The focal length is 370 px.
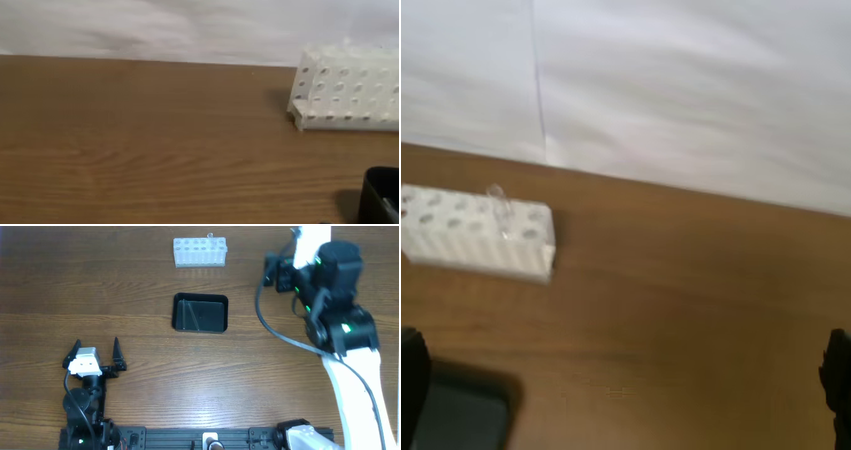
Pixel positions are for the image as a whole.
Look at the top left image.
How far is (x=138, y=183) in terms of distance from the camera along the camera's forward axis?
367 mm

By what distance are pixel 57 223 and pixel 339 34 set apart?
20.73 inches

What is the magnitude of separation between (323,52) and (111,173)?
0.942 feet

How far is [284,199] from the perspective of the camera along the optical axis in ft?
1.241

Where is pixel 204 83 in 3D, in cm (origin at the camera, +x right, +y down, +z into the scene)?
(0.4, -4.4, 57.6)

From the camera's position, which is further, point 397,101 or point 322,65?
point 397,101

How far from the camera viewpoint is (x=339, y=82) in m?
0.470

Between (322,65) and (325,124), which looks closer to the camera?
(322,65)

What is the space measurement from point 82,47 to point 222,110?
0.271m

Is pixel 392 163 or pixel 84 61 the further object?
pixel 84 61

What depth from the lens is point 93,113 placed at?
18.38 inches

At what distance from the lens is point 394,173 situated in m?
0.368

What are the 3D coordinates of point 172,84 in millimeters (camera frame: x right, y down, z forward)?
(-41, -41, 562)

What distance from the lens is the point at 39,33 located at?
23.20 inches

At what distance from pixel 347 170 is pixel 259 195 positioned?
0.112 meters

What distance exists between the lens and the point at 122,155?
0.402m

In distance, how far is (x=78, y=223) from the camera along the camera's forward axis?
31.3 centimetres

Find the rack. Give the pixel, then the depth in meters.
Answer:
(381, 84), 0.476 meters
